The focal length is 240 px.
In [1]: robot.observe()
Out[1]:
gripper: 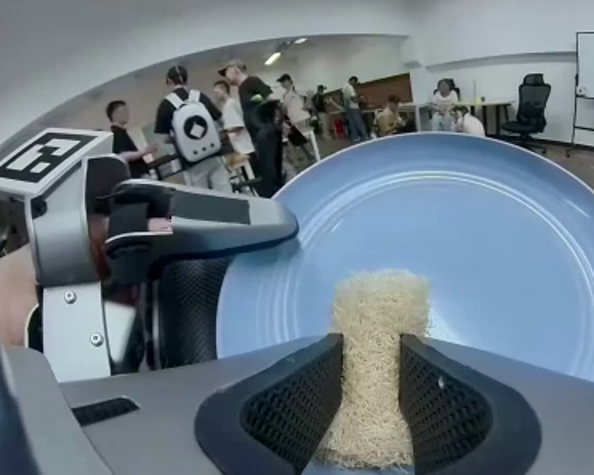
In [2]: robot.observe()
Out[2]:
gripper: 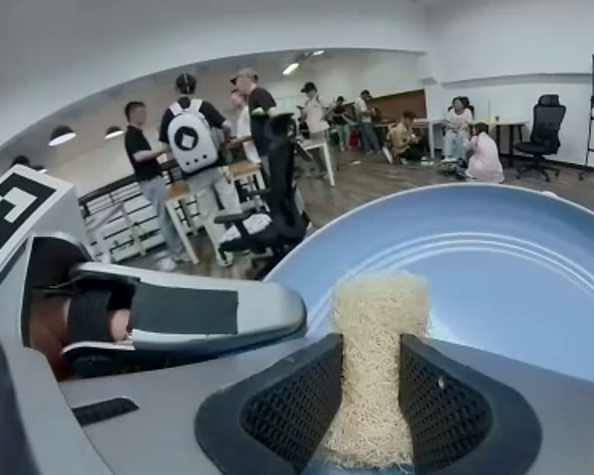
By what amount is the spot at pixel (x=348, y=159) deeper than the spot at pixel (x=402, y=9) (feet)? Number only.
7.5

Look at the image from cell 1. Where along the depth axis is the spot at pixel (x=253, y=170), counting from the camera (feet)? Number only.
7.9

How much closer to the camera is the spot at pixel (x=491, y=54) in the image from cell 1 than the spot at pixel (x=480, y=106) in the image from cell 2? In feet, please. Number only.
2.2

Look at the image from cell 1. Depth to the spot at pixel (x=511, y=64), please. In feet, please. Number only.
6.8

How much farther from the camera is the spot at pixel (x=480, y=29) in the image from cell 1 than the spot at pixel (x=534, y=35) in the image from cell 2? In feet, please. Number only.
2.0

